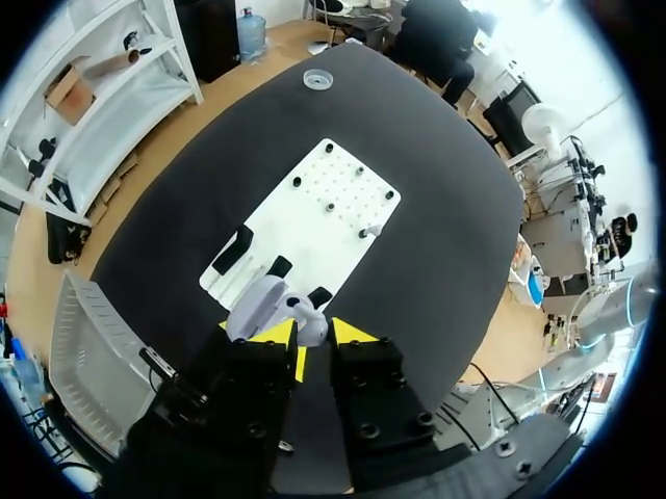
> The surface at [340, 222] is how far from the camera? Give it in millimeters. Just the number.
313
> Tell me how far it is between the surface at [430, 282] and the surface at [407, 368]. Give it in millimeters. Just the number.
149
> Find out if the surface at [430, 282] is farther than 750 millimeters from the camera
No
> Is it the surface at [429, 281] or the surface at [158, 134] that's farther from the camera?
surface at [158, 134]
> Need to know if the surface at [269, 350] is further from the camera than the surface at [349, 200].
No
